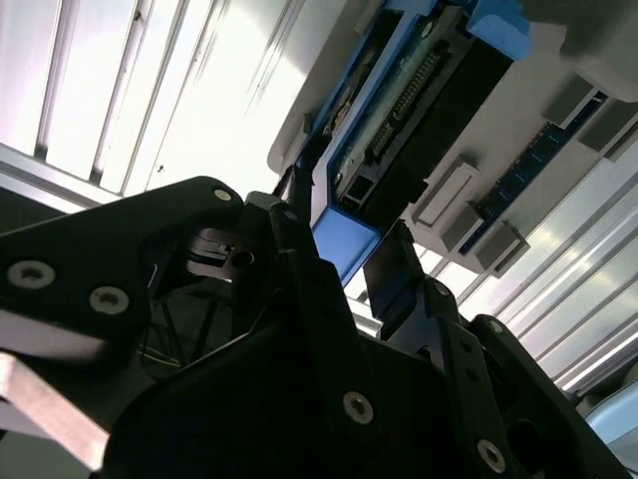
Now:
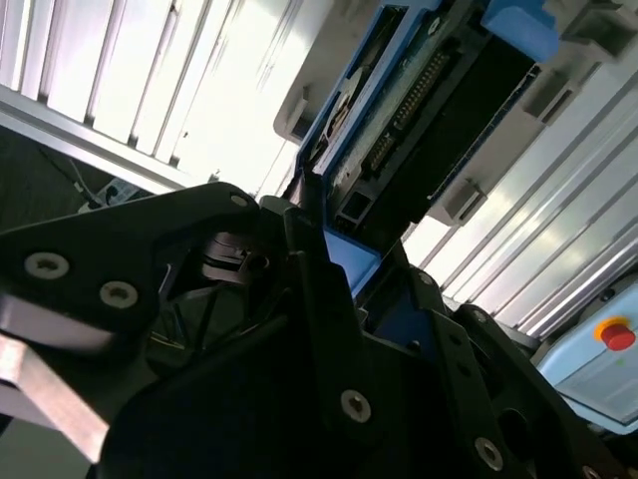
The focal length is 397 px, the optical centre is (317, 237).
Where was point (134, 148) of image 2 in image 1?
[97, 185]
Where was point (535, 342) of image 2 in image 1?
[573, 398]
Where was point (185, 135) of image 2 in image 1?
[160, 168]
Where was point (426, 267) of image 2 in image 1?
hidden
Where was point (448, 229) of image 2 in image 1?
[478, 275]
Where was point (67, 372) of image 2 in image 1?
on the gripper
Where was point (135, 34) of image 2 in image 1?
[92, 47]
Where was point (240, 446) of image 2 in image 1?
on the gripper
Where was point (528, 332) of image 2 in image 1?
[566, 386]
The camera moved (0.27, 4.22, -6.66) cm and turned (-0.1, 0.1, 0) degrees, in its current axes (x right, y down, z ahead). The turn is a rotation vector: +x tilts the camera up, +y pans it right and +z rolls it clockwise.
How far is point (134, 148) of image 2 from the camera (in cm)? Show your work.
In image 1: (97, 185)
Lens distortion: small
Corrected for the turn = (97, 185) rotated by (0.1, -0.1, 0) degrees = (96, 184)
Shift in x = 96 - 134 = -38 px
Pixels from centre = 96 - 317 = -221 px
Depth = (focal length * move right - pixels from centre * move ahead) / shift = (397 * 0.27 - (-221) * (-6.66)) / (-38) = (107.19 - 1471.86) / (-38) = -1364.67 / (-38) = 35.9 cm
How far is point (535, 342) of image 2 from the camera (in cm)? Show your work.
In image 1: (573, 398)
Lens distortion: small
Corrected for the turn = (573, 398) rotated by (0.1, -0.1, 0) degrees = (572, 397)
Shift in y = 397 - 342 = 55 px
Pixels from centre = 397 - 237 = 160 px
Depth = (focal length * move down - pixels from centre * move ahead) / shift = (397 * 4.22 - 160 * (-6.66)) / 55 = (1675.34 - (-1065.6)) / 55 = 2740.94 / 55 = 49.8 cm
